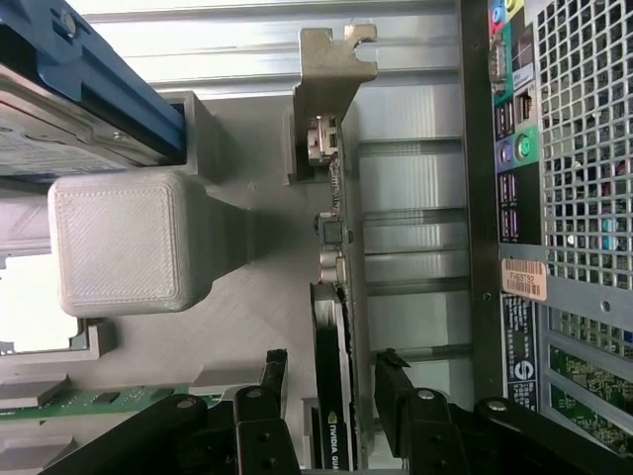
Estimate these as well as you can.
> Which one is deeper in the image, pixel <292, 214> or the gpu at pixel <333, 328>?
Pixel <292, 214>
> depth from camera for pixel <553, 316>
Approx. 19.7 cm
> Where along the depth axis is pixel <515, 15>, counting from the camera?
Approx. 17.8 cm
> what is distance between pixel <237, 339> and the gpu at pixel <333, 328>
Approx. 9.3 cm
> Depth estimate for pixel <498, 30>, please.
Approx. 19.3 cm
